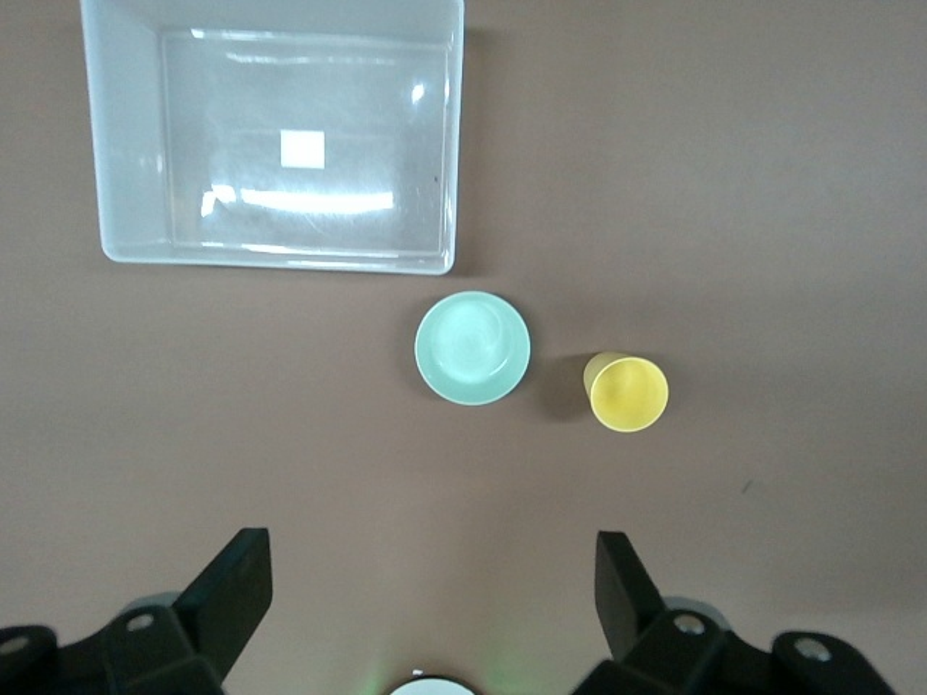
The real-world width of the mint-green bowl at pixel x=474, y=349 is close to 0.123 meters.
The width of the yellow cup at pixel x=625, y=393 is 0.083 meters.
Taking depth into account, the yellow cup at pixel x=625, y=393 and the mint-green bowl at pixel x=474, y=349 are 0.169 meters apart.
